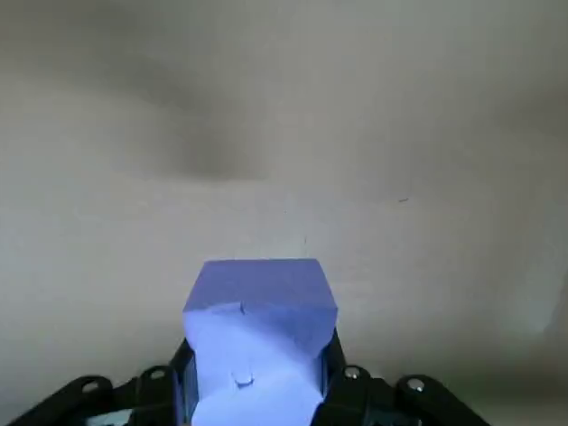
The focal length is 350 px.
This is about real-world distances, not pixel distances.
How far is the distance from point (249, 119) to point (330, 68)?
0.271ft

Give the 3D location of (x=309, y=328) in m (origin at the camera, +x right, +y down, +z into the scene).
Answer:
(0.009, 0.043, 0.130)

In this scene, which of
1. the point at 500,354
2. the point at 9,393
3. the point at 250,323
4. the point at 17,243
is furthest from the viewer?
the point at 500,354

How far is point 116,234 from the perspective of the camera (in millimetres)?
304

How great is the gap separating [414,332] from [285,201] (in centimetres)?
21.0

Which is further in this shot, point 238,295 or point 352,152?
point 352,152

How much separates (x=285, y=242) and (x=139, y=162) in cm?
14.7

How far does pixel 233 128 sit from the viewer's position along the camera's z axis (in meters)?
0.300

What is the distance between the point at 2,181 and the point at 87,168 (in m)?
0.066

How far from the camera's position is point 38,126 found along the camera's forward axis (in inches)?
10.82

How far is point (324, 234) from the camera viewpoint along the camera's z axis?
1.103 feet

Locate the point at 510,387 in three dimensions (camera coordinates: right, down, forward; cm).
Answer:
(27.9, 21.6, 42.5)

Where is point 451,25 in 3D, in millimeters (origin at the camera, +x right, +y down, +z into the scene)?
(150, -167, 311)

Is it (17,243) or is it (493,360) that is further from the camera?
(493,360)

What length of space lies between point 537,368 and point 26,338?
561mm

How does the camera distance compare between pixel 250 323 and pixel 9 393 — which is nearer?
pixel 250 323

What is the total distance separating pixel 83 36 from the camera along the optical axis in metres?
0.266

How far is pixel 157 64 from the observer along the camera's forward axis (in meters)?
0.279

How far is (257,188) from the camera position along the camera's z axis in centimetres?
31.5

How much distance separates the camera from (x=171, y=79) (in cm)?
28.3

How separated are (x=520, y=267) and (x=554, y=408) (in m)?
0.217

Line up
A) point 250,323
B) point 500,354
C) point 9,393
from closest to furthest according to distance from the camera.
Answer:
1. point 250,323
2. point 9,393
3. point 500,354

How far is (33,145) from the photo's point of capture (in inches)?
10.93
